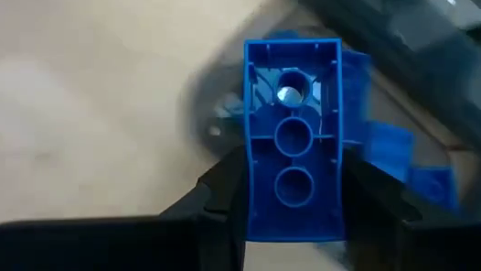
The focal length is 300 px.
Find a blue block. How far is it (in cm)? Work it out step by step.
Position in the image: (293, 124)
Edge pixels: (293, 39), (294, 241)
Size in the image = √((294 - 293)² + (241 - 39)²) = 202 px
True size ≈ 6.7 cm
Distance = focal length × true size / size in the image = 300 × 6.7 / 202 = 10.0 cm
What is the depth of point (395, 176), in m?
0.20
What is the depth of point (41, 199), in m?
0.18
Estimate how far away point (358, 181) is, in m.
0.08
